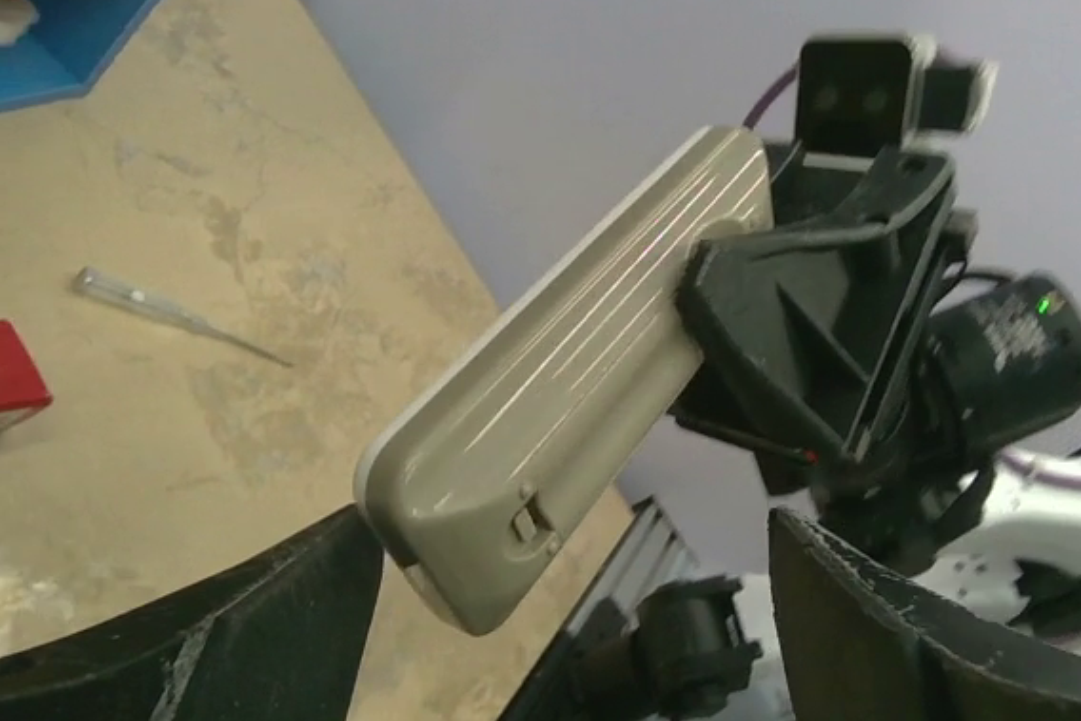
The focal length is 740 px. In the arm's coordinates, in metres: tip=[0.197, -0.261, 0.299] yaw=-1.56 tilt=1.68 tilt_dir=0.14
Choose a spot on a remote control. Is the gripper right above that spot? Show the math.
Remote control: pixel (562, 385)
Where the gripper would land: (572, 522)
Offset right in the image: about -0.023 m
Offset up in the image: about 0.007 m
Image right, in the arm's axes = (cos(yaw), sin(yaw)) = (cos(-1.56), sin(-1.56)) = (0.011, -1.000)
Image up, in the arm's axes = (-sin(yaw), cos(yaw)) = (1.000, 0.011)
Move = offset right * image right + offset up * image up = -0.023 * (0.011, -1.000) + 0.007 * (1.000, 0.011) = (0.007, 0.023) m
New position = tip + move = (0.197, -0.261) + (0.007, 0.023) = (0.204, -0.238) m
Distance to move = sqrt(0.007^2 + 0.023^2) = 0.024 m
Lined up (within 0.02 m)? 0.024 >= 0.02, so no
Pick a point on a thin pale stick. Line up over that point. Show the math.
Thin pale stick: pixel (174, 312)
Where the gripper would land: (572, 522)
Offset right in the image: about -0.071 m
Offset up in the image: about 0.286 m
Image right, in the arm's axes = (cos(yaw), sin(yaw)) = (cos(-1.56), sin(-1.56)) = (0.011, -1.000)
Image up, in the arm's axes = (-sin(yaw), cos(yaw)) = (1.000, 0.011)
Move = offset right * image right + offset up * image up = -0.071 * (0.011, -1.000) + 0.286 * (1.000, 0.011) = (0.285, 0.074) m
New position = tip + move = (0.197, -0.261) + (0.285, 0.074) = (0.482, -0.187) m
Distance to move = sqrt(0.285^2 + 0.074^2) = 0.294 m
Already lined up (within 0.02 m)? 0.294 >= 0.02, so no
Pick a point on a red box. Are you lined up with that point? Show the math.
Red box: pixel (8, 390)
Where the gripper would land: (572, 522)
Offset right in the image: about -0.099 m
Offset up in the image: about 0.145 m
Image right, in the arm's axes = (cos(yaw), sin(yaw)) = (cos(-1.56), sin(-1.56)) = (0.011, -1.000)
Image up, in the arm's axes = (-sin(yaw), cos(yaw)) = (1.000, 0.011)
Move = offset right * image right + offset up * image up = -0.099 * (0.011, -1.000) + 0.145 * (1.000, 0.011) = (0.144, 0.101) m
New position = tip + move = (0.197, -0.261) + (0.144, 0.101) = (0.341, -0.160) m
Distance to move = sqrt(0.144^2 + 0.101^2) = 0.176 m
Lined up (within 0.02 m)? 0.176 >= 0.02, so no
